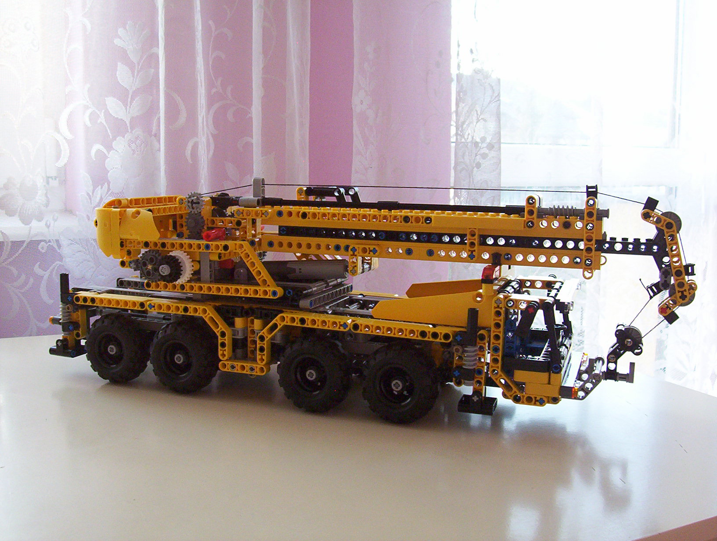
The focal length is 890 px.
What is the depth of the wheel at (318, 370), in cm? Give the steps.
Opposite edges: (313, 338), (314, 412)
Real span ≈ 5.4 cm
Apparent span = √((314 − 313)² + (412 − 338)²) = 74 px
Distance from the camera = focal length × real span ÷ apparent span = 890 × 5.4 ÷ 74 = 64.9 cm
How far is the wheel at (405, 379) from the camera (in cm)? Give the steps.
Opposite edges: (400, 345), (400, 423)
Real span ≈ 5.4 cm
Apparent span = 423 − 345 = 78 px
Distance from the camera = focal length × real span ÷ apparent span = 890 × 5.4 ÷ 78 = 61.6 cm
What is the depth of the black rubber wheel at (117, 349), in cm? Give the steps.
Opposite edges: (117, 316), (117, 382)
Real span ≈ 5.2 cm
Apparent span = 382 − 316 = 66 px
Distance from the camera = focal length × real span ÷ apparent span = 890 × 5.2 ÷ 66 = 70.1 cm
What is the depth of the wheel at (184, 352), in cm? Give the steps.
Opposite edges: (184, 320), (184, 393)
Real span ≈ 5.6 cm
Apparent span = 393 − 320 = 73 px
Distance from the camera = focal length × real span ÷ apparent span = 890 × 5.6 ÷ 73 = 68.3 cm
